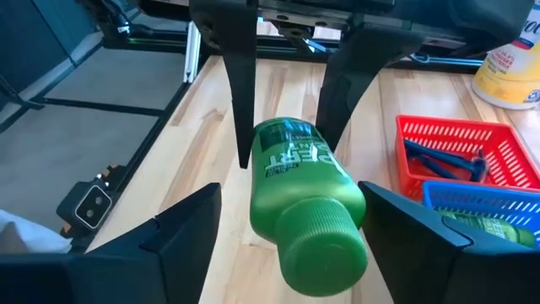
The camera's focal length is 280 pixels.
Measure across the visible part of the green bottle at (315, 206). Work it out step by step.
Real span ≈ 3.7 cm
Edges: (250, 208), (364, 205)
Apparent span = √((364 - 250)² + (208 - 205)²) = 114 px
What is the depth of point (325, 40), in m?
0.615
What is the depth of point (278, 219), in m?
0.083
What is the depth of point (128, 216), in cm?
36.6
